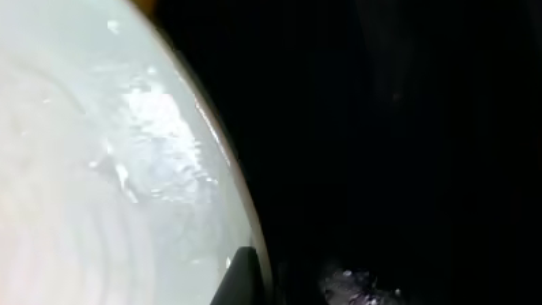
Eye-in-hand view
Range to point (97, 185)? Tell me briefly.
12.6 cm, roughly.

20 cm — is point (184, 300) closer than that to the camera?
Yes

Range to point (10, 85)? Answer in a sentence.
That's 12.3 cm.

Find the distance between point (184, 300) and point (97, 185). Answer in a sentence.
They're about 4.0 cm apart.

